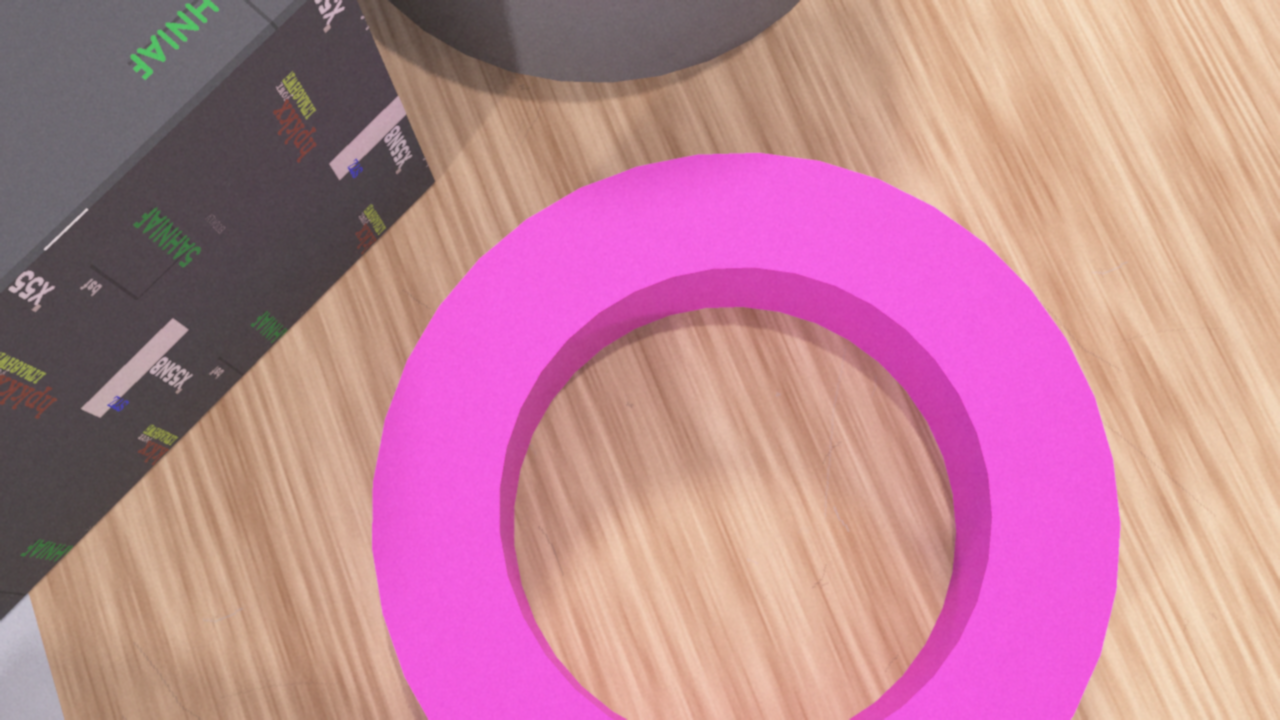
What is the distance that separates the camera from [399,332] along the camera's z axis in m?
0.233

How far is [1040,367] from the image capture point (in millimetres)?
206

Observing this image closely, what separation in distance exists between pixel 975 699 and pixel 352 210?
12.6 centimetres

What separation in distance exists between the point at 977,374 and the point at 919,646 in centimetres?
4.8

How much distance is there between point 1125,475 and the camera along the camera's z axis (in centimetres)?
22.6

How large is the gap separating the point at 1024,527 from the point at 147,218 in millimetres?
134

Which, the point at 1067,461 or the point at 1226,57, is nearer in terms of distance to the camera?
the point at 1067,461

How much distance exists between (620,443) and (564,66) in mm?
69

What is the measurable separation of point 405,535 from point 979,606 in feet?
0.289

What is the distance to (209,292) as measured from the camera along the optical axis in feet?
0.648

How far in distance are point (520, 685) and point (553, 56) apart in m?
0.110

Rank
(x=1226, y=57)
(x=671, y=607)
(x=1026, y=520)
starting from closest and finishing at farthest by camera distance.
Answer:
(x=1026, y=520), (x=671, y=607), (x=1226, y=57)

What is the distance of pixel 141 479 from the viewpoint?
227mm

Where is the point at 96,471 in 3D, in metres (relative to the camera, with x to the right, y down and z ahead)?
(-0.087, 0.018, 0.210)

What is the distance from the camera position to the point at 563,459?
0.746 ft

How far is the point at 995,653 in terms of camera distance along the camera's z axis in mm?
196

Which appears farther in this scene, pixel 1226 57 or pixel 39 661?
pixel 1226 57

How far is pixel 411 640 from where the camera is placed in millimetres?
197

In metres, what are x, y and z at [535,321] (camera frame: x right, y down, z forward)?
(-0.017, -0.006, 0.208)

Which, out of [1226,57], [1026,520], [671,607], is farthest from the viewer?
[1226,57]

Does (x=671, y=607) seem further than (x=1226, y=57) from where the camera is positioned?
No

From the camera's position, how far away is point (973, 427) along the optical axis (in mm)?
205

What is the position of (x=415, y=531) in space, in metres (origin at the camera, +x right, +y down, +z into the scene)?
(-0.034, 0.026, 0.201)
